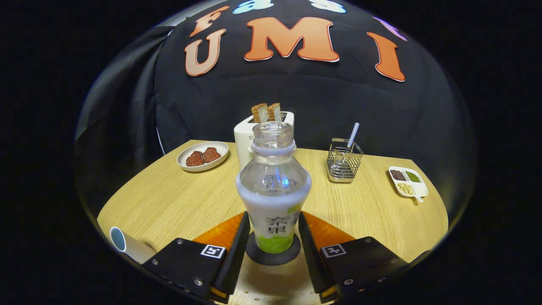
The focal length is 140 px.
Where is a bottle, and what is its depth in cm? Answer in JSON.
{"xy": [273, 181], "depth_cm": 8.6}
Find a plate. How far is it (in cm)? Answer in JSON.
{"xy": [222, 149], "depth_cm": 47.2}
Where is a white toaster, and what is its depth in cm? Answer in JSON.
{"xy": [243, 134], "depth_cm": 24.5}
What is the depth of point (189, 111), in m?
0.644
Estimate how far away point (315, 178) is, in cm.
34.9
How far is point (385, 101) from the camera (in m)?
0.355
